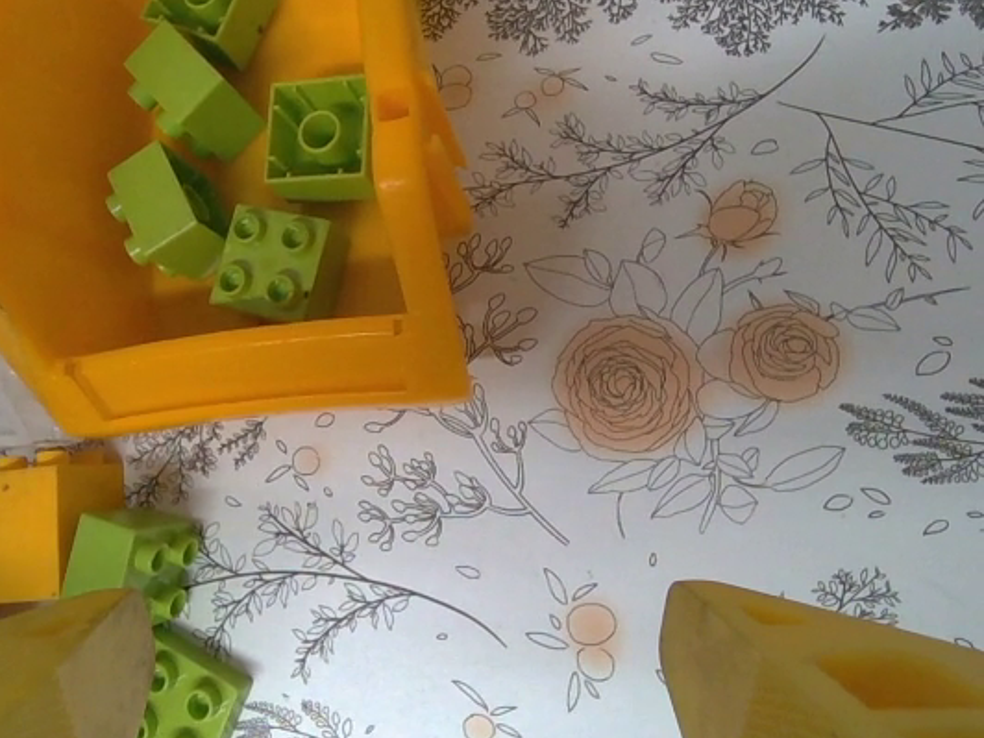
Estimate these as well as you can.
Scanning the image left to right, which of the orange lego near [28, 505] or the light green lego near [204, 113] would the arm reach last?
Answer:
the light green lego
Which sideways nudge to the light green lego near [204, 113] is the risky one with the orange lego near [28, 505] nearby, left or right from the camera's view?
Answer:
left
If you swept your gaze across the photo from one side edge to the other, which edge, left or right, should you start from to reach the orange-yellow bin near [126, 352] as late as possible?
Answer:
right
